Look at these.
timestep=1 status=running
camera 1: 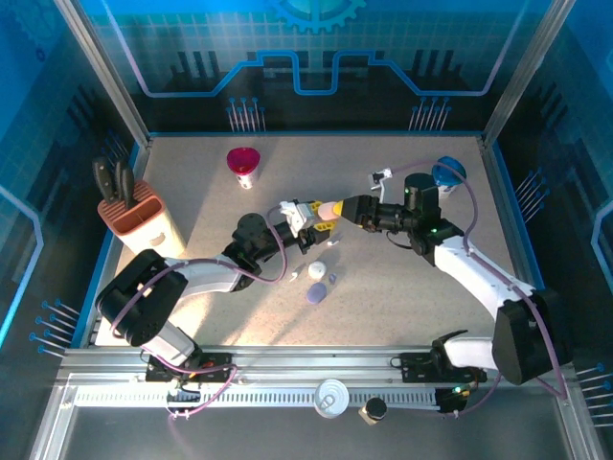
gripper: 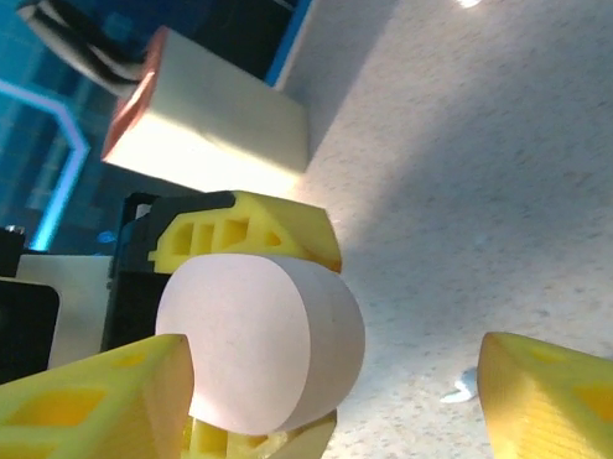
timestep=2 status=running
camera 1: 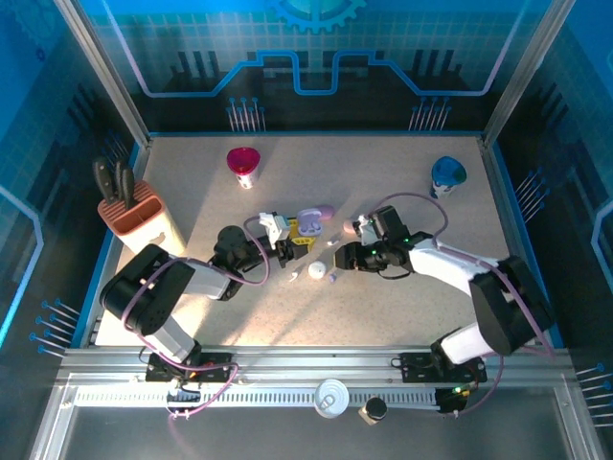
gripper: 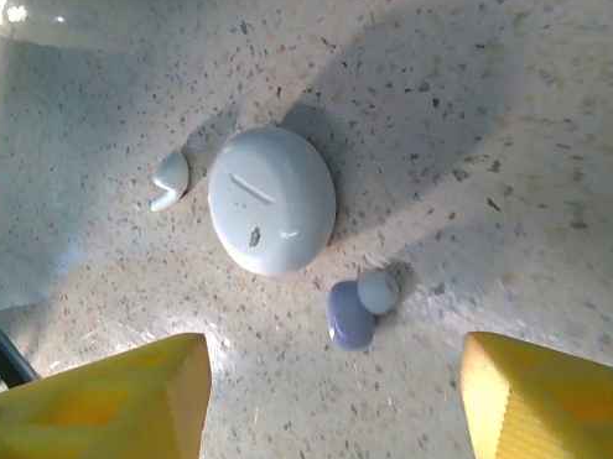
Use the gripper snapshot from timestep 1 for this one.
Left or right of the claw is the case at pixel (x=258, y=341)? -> Left
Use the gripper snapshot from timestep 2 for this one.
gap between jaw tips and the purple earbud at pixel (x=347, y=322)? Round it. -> Approx. 0.05 m
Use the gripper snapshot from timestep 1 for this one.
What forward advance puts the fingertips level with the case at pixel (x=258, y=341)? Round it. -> Approx. 0.01 m
